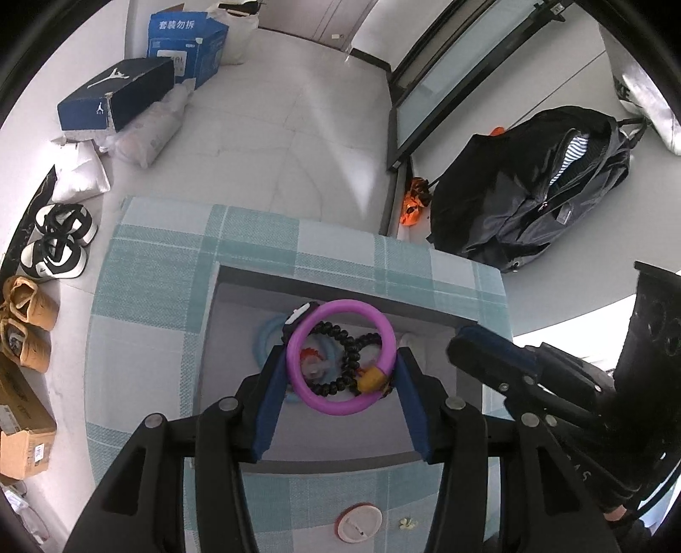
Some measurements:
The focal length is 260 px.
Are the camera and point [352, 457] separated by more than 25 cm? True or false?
false
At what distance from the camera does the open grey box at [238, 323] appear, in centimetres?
About 16 cm from the camera.
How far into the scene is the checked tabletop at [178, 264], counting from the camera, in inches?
The camera is 6 in from the checked tabletop at [178, 264].
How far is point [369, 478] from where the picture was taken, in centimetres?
17 cm, roughly.
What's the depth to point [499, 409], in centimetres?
I'd estimate 25 cm.
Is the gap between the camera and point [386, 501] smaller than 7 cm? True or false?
false
